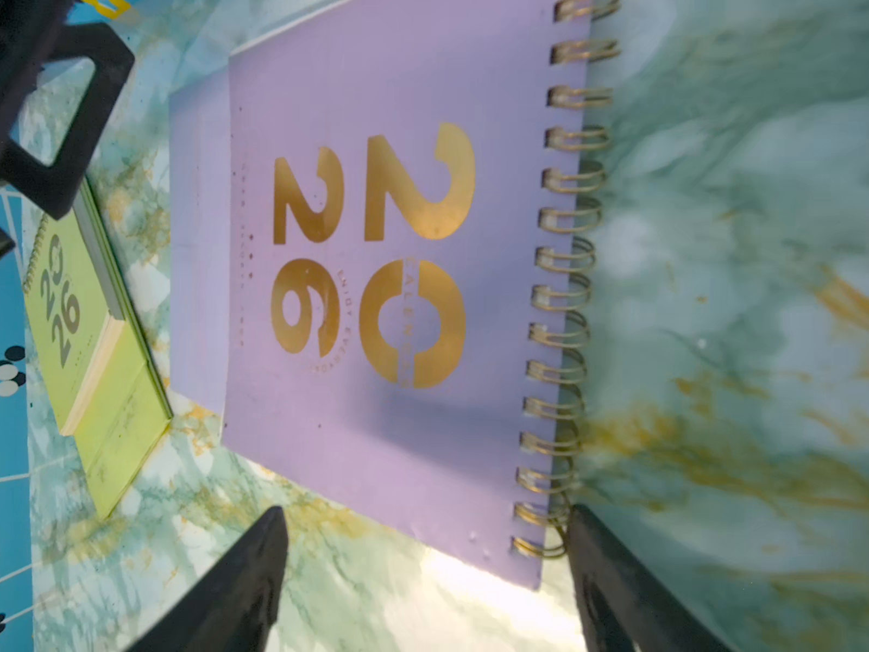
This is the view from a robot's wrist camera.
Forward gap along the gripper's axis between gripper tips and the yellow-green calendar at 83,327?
The yellow-green calendar at 83,327: 16.5 centimeters.
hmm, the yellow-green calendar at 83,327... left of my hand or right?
It's left for the yellow-green calendar at 83,327.
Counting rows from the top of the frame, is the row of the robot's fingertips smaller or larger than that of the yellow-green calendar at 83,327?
The row number is larger for the robot's fingertips.
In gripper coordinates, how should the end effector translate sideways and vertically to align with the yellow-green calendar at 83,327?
It's 24.0 centimeters to the left and 3.3 centimeters down in the gripper's frame.
